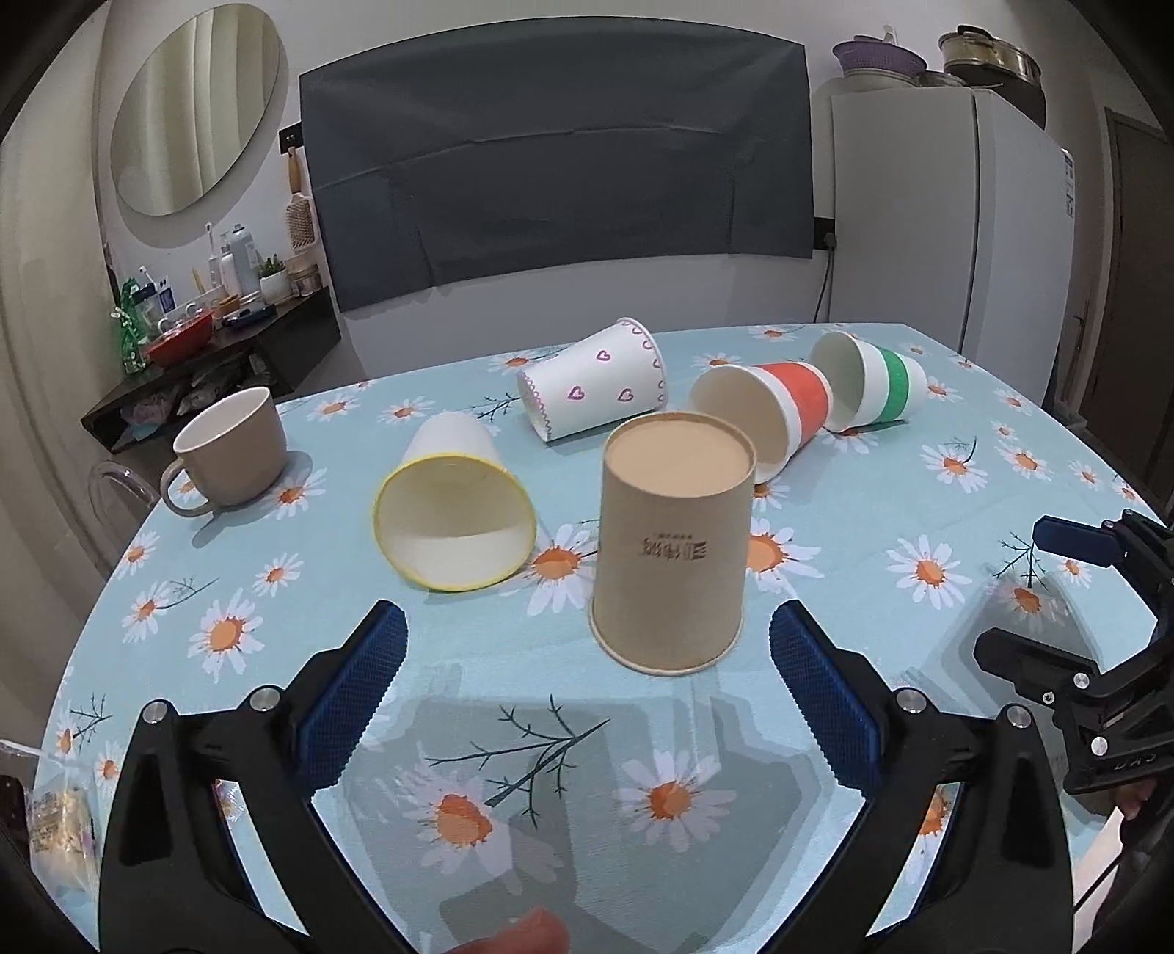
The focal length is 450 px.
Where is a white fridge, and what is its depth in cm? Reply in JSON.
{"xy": [935, 269], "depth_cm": 63.7}
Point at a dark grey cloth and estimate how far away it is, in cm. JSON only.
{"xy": [519, 144], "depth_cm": 73.0}
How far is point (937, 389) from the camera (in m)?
0.365
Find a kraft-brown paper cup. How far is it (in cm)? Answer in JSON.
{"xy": [679, 475], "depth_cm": 13.8}
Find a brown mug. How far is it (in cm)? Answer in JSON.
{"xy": [230, 452], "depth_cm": 25.7}
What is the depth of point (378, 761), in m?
0.141
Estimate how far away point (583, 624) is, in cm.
19.6
